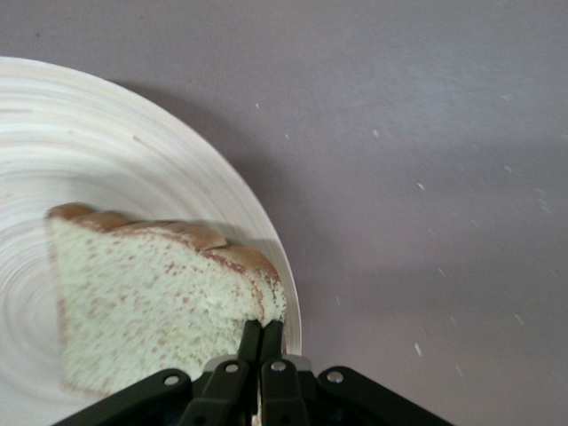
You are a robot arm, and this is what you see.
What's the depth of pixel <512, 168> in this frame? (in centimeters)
It's about 21.2 centimeters away.
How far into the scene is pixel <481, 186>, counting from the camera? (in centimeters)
21.4 centimeters or so.
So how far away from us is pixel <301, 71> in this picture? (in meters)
0.200 meters or so.
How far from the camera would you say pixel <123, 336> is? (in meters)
About 0.176 meters.
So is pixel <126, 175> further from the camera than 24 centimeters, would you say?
no
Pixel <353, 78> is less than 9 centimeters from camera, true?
no
